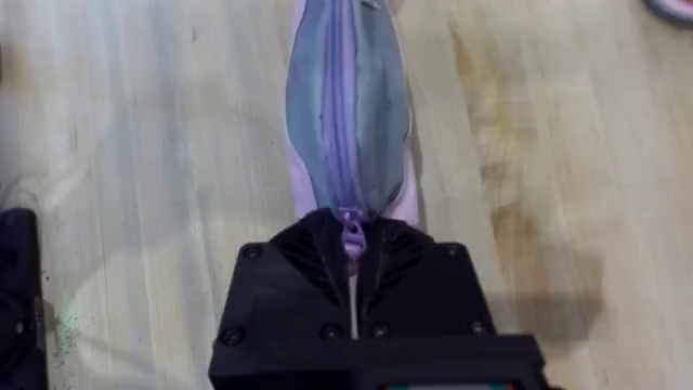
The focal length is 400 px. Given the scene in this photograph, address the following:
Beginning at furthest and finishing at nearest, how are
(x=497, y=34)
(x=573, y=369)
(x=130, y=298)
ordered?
(x=130, y=298), (x=497, y=34), (x=573, y=369)

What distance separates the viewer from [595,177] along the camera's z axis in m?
0.29

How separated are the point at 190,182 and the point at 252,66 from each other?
0.11 meters

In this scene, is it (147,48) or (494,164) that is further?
(147,48)

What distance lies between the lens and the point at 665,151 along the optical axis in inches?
11.06

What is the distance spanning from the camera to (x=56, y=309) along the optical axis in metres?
0.34

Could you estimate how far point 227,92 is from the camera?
33.7cm

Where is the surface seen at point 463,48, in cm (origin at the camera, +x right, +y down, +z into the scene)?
(8.8, -11.1, 31.0)

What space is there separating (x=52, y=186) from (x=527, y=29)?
423mm

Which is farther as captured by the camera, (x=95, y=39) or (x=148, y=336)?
(x=95, y=39)

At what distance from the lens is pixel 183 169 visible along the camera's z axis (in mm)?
335

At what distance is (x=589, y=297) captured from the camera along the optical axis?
27.8 cm

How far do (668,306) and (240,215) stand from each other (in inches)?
12.47

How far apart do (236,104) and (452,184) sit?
0.19 metres

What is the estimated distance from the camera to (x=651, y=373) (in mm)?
267

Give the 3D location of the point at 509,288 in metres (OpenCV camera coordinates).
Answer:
(0.114, 0.072, 0.286)

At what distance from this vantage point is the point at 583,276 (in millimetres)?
280

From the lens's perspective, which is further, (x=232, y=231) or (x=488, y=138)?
(x=232, y=231)

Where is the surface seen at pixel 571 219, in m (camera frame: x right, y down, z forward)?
(0.158, 0.022, 0.285)

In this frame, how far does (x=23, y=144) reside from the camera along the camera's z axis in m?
0.36

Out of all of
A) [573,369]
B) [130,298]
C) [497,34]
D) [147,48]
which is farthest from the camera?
[147,48]

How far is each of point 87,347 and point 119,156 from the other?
0.16 meters

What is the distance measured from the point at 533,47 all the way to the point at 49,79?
1.388ft
